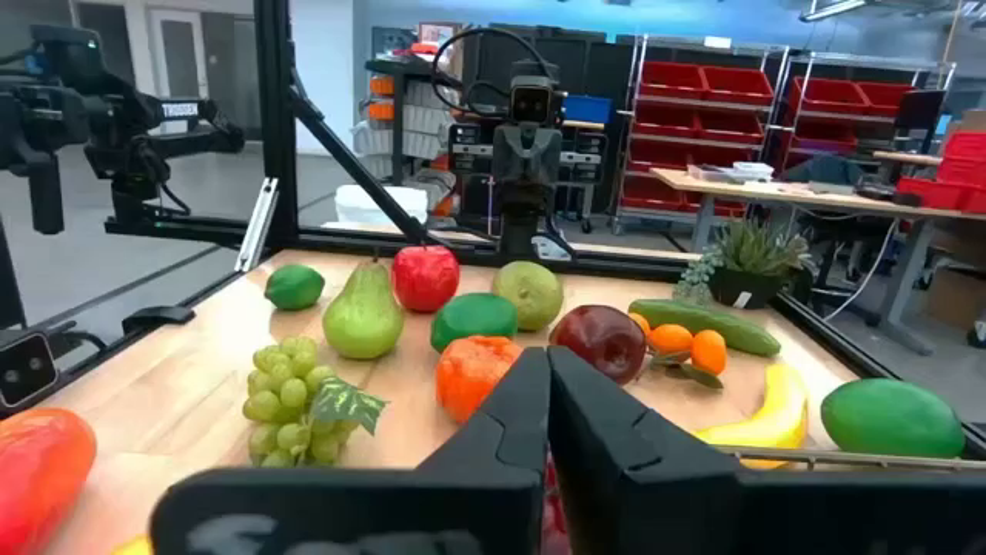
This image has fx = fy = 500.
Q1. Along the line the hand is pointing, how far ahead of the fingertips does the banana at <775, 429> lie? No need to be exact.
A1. 0.20m.

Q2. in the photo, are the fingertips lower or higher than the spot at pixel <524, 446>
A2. Higher.

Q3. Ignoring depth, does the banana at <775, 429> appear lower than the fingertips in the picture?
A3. Yes.

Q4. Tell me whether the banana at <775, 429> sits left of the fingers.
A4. No.

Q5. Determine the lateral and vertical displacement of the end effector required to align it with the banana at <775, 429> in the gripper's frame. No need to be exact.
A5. Right 0.19m and down 0.17m.

